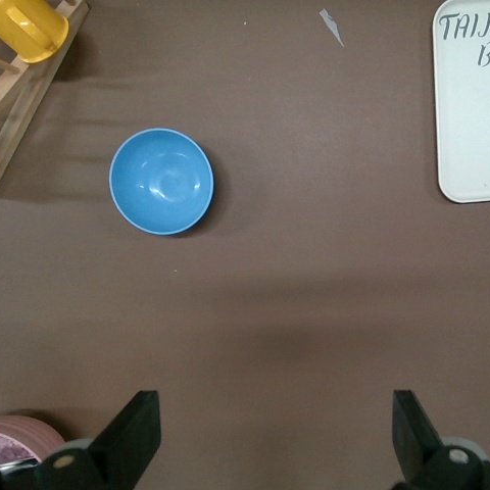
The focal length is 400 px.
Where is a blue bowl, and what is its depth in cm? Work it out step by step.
Position in the image: (161, 174)
Opposite edges: (161, 128), (161, 234)
Span in the image = 234 - 128 = 106 px
Real span ~ 13.7 cm
Distance = focal length * real span / span in the image = 400 * 13.7 / 106 = 51.7 cm
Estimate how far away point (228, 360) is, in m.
0.584
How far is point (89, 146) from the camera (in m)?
0.551
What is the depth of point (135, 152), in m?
0.516
